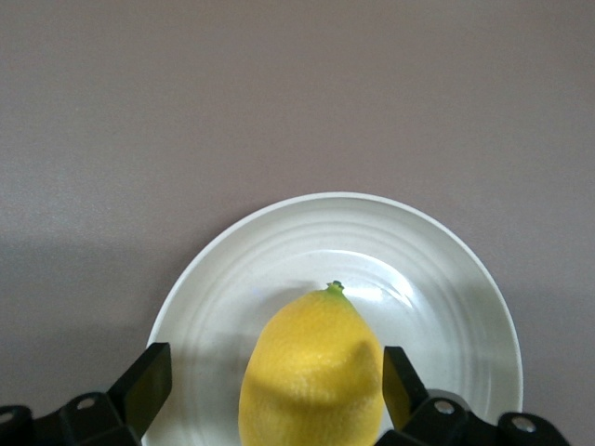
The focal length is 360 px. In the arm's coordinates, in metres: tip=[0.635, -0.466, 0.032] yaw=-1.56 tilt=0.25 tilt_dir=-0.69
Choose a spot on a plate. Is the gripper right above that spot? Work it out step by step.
Plate: pixel (418, 285)
Where the gripper would land: (277, 363)
Error right in the image ≈ 0.083 m
Error up in the image ≈ 0.031 m
Image right, in the arm's axes = (cos(yaw), sin(yaw)) = (cos(-1.56), sin(-1.56)) = (0.011, -1.000)
Image up, in the arm's axes = (-sin(yaw), cos(yaw)) = (1.000, 0.011)
Move = error right · image right + error up · image up = 0.083 · (0.011, -1.000) + 0.031 · (1.000, 0.011) = (0.032, -0.083) m
Target = tip + move = (0.635, -0.466) + (0.032, -0.083) = (0.667, -0.549) m
Length of the move = √(0.032² + (-0.083)²) = 0.089 m
Lined up (within 0.02 m)? 0.089 ≥ 0.02, so no
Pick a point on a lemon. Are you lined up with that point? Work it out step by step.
Lemon: pixel (310, 392)
Where the gripper would land: (277, 363)
Error right in the image ≈ 0.010 m
Error up in the image ≈ -0.003 m
Image right, in the arm's axes = (cos(yaw), sin(yaw)) = (cos(-1.56), sin(-1.56)) = (0.011, -1.000)
Image up, in the arm's axes = (-sin(yaw), cos(yaw)) = (1.000, 0.011)
Move = error right · image right + error up · image up = 0.010 · (0.011, -1.000) + (-0.003) · (1.000, 0.011) = (-0.003, -0.010) m
Target = tip + move = (0.635, -0.466) + (-0.003, -0.010) = (0.632, -0.476) m
Length of the move = √((-0.003)² + (-0.010)²) = 0.010 m
Lined up (within 0.02 m)? 0.010 < 0.02, so yes
